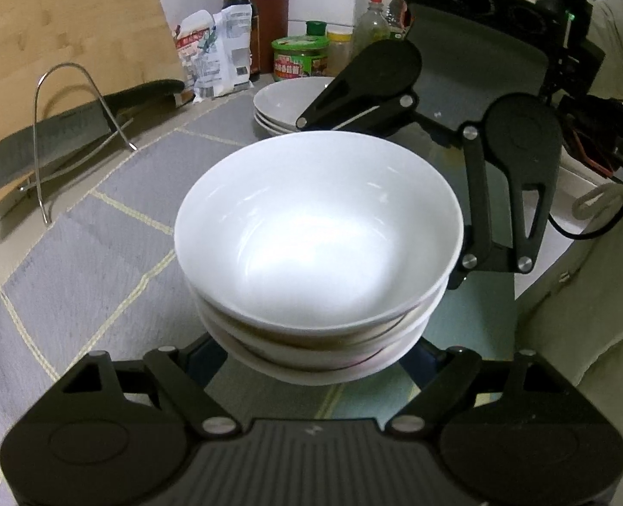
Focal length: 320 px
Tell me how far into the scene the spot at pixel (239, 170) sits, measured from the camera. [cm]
14.0 centimeters.
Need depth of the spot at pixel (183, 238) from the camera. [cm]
10.8 centimeters.
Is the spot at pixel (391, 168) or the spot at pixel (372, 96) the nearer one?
The spot at pixel (391, 168).
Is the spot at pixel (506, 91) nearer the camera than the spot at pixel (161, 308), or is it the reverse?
The spot at pixel (506, 91).
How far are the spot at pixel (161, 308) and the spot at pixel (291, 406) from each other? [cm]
10.9 centimeters.
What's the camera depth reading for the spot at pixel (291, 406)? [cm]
16.2 centimeters.
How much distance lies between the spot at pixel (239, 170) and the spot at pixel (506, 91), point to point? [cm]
13.4 centimeters.
